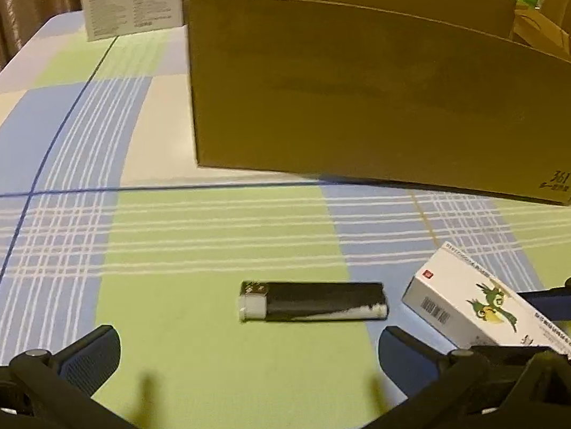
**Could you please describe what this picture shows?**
The picture shows a robot gripper's two dark fingers over a table with a checked cloth, where a black lighter, small white boxes and a large cardboard box are resting.

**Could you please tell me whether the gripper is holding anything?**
The gripper's fingers are apart and do not appear to be holding anything.

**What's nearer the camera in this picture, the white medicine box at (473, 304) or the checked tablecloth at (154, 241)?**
The white medicine box

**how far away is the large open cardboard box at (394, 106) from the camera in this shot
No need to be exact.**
9 inches

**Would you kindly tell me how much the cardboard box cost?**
I'm sorry, but I can't tell the price of the cardboard box from this photo.

